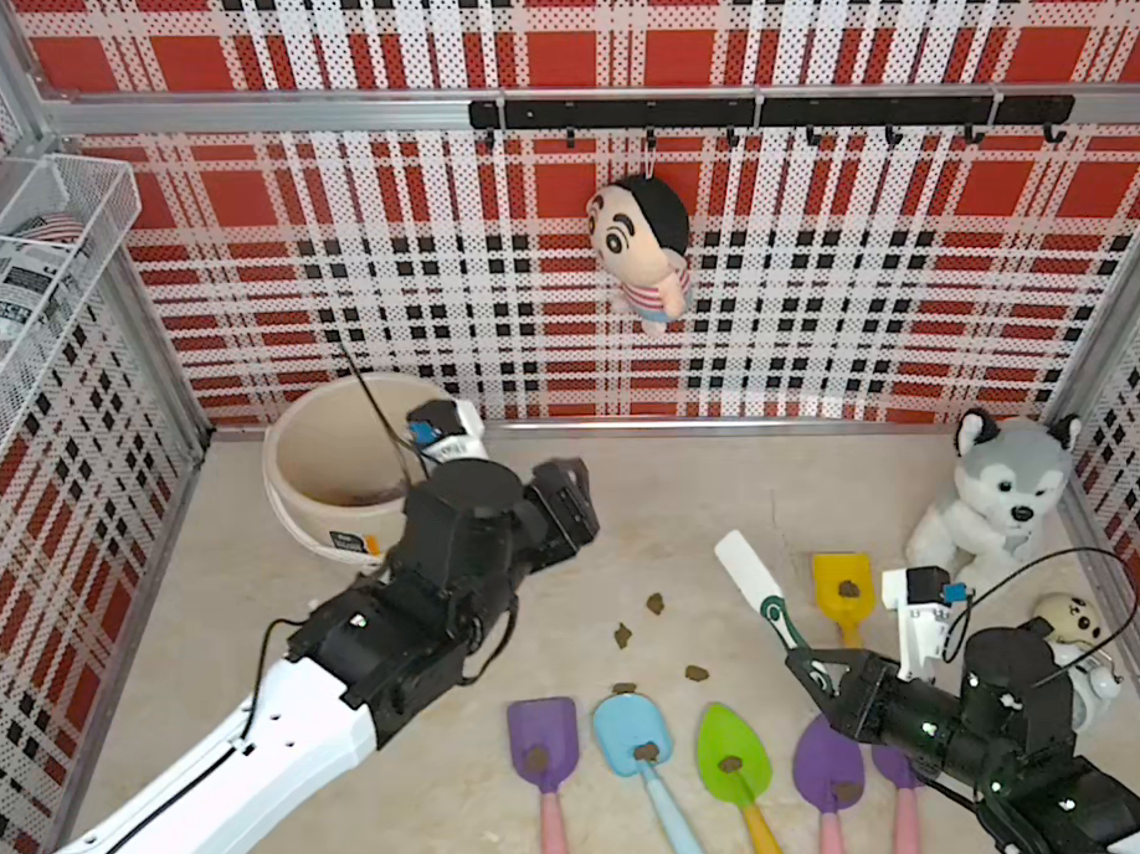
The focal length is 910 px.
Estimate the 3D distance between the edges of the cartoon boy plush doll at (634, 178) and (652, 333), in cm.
17.0
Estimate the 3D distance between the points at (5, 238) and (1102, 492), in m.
1.267
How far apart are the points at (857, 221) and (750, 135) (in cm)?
17.3
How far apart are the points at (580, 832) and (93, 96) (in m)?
0.881
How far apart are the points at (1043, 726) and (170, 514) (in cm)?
106.4
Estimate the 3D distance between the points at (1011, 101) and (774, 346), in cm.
40.1
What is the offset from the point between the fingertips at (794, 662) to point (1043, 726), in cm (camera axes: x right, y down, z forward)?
12.1, 1.2, -19.2
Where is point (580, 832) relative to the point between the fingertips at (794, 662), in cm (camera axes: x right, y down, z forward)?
-18.6, 18.3, 10.3
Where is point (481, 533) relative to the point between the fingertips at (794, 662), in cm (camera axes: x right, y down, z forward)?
-24.1, -11.6, -24.6
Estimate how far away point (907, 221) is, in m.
1.050
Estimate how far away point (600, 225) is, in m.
0.950
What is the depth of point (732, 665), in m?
1.003
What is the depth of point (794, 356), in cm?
122.1
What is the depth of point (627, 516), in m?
1.147
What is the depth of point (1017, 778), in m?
0.611
